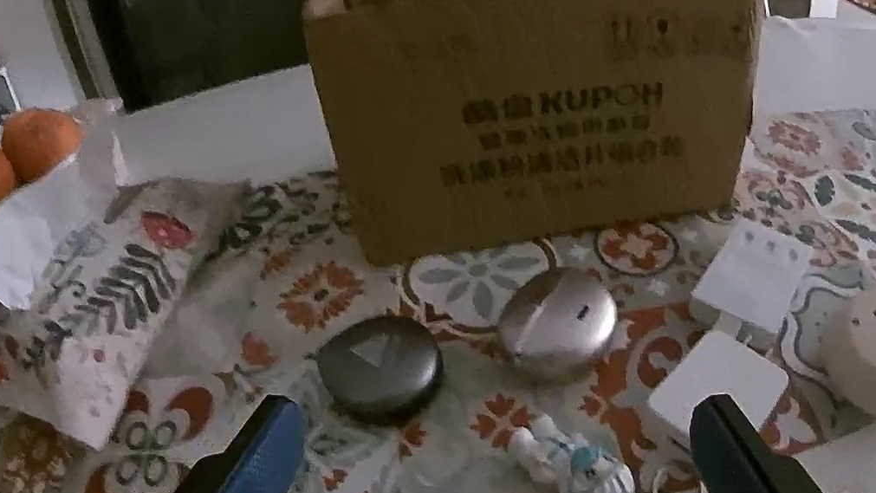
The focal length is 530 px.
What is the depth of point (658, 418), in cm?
19.7
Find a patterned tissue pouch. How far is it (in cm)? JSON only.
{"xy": [96, 290], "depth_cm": 23.4}
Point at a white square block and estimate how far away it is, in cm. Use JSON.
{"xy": [717, 366], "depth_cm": 20.8}
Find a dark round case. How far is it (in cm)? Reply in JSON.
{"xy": [379, 368], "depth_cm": 22.2}
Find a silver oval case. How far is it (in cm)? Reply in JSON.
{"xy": [557, 322], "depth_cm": 23.0}
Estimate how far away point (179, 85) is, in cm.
148.3
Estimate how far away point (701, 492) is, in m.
0.19
